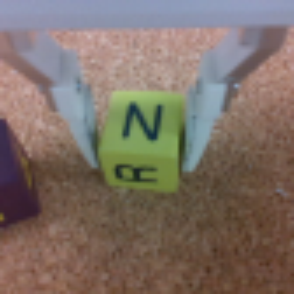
Q: Which direction on screen, down or up, brings the dark purple block @ (19, 201) to the small yellow cube-shaped block @ (141, 145)?
[a] up
[b] down
A: [a]
Q: Is the small yellow cube-shaped block @ (141, 145) more than 2 cm wide from edge to edge?
[a] Yes
[b] No
A: [a]
Q: Which way across the photo must the dark purple block @ (19, 201) be dragged so that it reaches the small yellow cube-shaped block @ (141, 145)? Select right or left.
[a] right
[b] left
A: [a]
